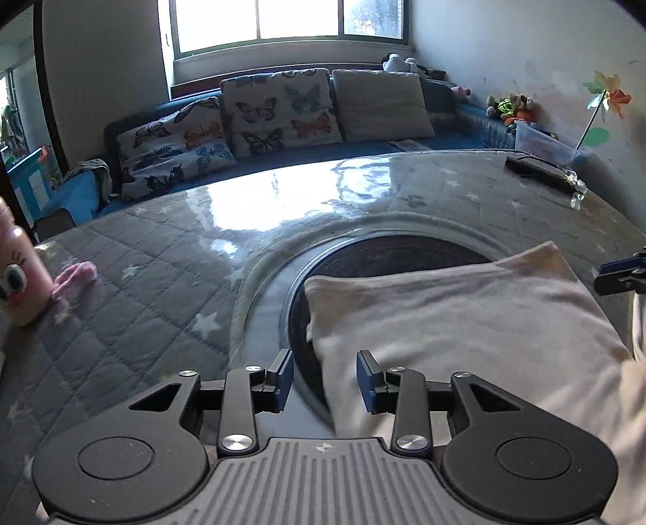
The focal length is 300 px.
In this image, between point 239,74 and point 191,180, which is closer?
point 191,180

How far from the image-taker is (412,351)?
8.23 inches

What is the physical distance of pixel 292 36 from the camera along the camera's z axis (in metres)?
1.87

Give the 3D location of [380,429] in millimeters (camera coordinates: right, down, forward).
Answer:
(33, 89, 165)

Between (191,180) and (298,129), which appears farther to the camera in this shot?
(298,129)

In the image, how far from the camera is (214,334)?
0.733 ft

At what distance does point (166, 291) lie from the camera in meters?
0.26

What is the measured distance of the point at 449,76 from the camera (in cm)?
188.6

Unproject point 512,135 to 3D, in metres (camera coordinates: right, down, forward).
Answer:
(1.113, -0.885, 1.372)

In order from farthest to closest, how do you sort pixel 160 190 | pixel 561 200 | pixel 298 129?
pixel 298 129 → pixel 160 190 → pixel 561 200

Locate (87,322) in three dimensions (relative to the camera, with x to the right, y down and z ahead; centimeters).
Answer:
(-23.9, 3.9, 22.8)

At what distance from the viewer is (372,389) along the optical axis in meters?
0.10

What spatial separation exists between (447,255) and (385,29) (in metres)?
2.94

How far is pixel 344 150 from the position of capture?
1.47 metres

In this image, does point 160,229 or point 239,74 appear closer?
point 160,229

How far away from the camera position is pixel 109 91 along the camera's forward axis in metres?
1.13

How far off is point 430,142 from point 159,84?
167.4cm

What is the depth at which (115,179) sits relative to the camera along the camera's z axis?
1228 millimetres

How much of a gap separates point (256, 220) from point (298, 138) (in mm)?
1358

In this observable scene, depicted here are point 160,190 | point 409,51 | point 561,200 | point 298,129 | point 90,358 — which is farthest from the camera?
point 409,51

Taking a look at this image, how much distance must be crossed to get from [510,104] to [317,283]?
2.02 metres

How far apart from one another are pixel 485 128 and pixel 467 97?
46.1 centimetres

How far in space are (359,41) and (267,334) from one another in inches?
109.27
